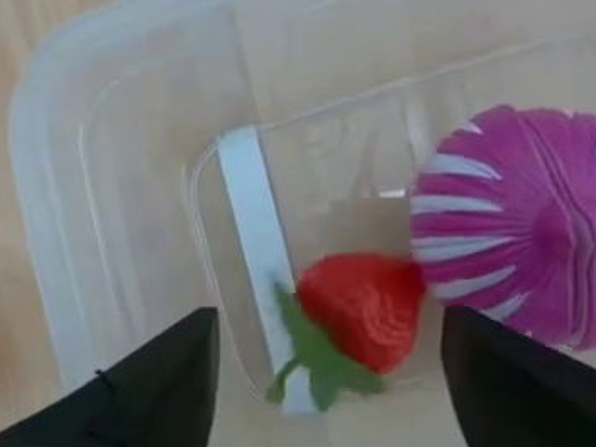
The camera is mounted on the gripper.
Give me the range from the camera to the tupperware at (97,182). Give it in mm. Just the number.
166
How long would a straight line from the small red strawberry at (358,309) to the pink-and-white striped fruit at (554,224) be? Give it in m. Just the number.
0.044
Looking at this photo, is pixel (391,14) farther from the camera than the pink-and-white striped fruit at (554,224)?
yep
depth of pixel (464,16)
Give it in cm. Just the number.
15.6
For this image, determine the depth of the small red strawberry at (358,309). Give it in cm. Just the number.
12.5
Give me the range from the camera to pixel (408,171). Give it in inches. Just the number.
6.2
